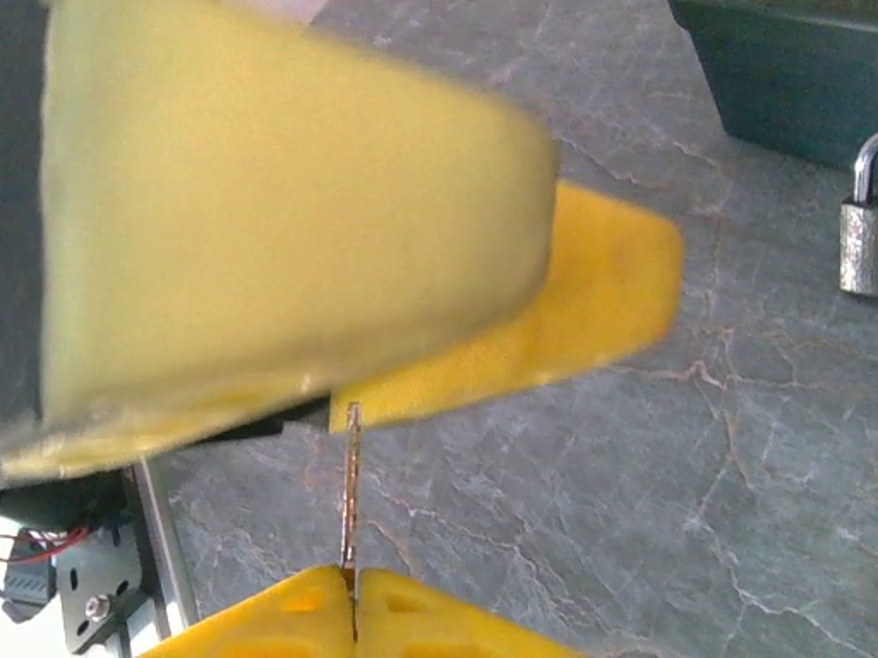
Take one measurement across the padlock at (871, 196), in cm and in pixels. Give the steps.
True span ~ 4.8 cm
Endpoints: (871, 137), (871, 295)
Span in pixels = 295 - 137 = 158 px
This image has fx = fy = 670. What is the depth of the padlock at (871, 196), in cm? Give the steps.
Distance = focal length * true span / span in pixels = 670 * 4.8 / 158 = 20.4 cm
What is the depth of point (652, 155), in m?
0.282
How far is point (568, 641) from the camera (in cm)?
22.0
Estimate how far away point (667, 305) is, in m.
0.085
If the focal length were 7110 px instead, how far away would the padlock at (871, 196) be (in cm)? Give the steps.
Distance = focal length * true span / span in pixels = 7110 * 4.8 / 158 = 216.0 cm
